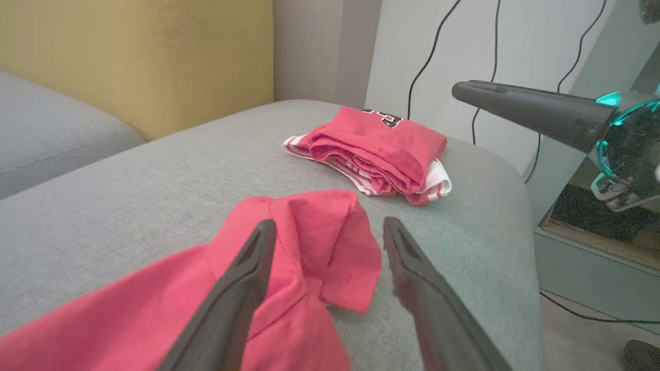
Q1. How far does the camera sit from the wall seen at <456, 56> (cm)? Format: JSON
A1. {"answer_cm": 72}

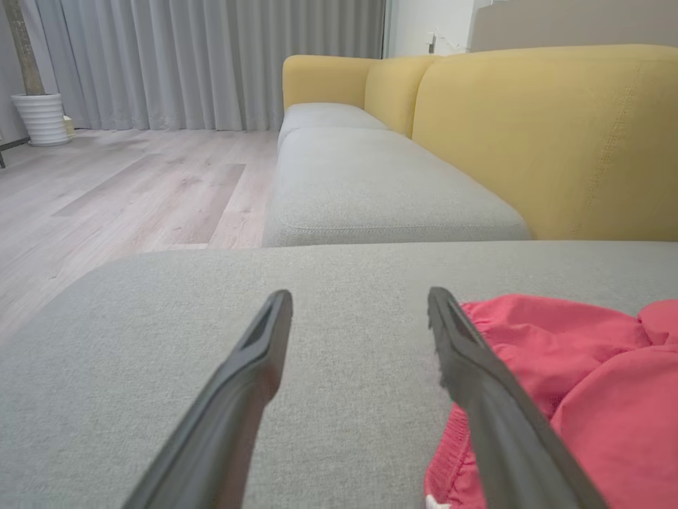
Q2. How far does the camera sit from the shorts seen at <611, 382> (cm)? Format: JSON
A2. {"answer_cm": 22}

